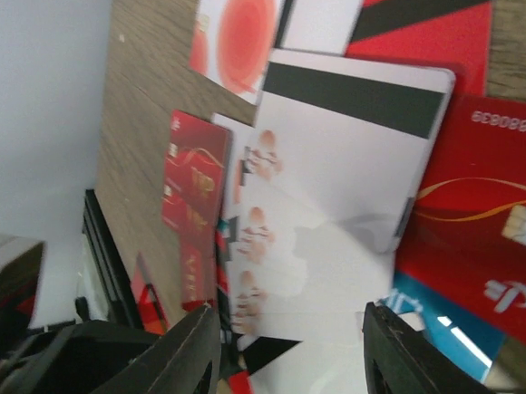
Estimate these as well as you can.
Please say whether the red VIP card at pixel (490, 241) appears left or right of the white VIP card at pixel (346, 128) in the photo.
Right.
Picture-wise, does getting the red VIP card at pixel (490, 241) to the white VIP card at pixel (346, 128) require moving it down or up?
Up.
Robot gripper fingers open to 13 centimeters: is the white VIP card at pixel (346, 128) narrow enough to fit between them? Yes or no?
Yes.
